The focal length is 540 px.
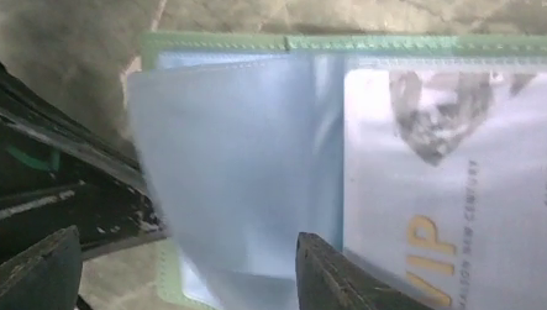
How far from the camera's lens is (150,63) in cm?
19.0

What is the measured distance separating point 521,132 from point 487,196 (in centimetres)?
1.6

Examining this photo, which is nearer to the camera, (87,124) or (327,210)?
(327,210)

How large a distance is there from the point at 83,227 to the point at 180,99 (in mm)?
54

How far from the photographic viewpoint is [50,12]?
0.21 meters

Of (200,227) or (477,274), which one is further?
(200,227)

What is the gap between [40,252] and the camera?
0.381 feet

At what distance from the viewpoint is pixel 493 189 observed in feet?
0.42

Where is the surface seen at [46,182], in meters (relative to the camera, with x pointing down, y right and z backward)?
(0.009, -0.073, -0.164)

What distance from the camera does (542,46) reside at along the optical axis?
131 mm

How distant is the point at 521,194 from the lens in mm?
124

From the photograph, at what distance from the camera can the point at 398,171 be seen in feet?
0.45

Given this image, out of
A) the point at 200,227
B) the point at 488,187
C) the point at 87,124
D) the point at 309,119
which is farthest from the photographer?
the point at 87,124

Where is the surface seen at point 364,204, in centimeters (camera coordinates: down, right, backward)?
(1.3, 2.4, -14.6)

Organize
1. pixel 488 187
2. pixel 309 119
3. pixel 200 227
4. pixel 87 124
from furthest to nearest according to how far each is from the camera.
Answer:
pixel 87 124
pixel 200 227
pixel 309 119
pixel 488 187

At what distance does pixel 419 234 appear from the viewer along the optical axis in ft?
0.46

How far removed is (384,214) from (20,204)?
0.11 metres

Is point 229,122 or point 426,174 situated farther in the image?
point 229,122

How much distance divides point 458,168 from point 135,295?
0.495 ft

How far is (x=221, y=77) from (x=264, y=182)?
3.4 cm

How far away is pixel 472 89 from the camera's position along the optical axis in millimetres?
125

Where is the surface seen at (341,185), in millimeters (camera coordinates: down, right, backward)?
(9, 18, -152)

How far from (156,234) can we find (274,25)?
78 millimetres
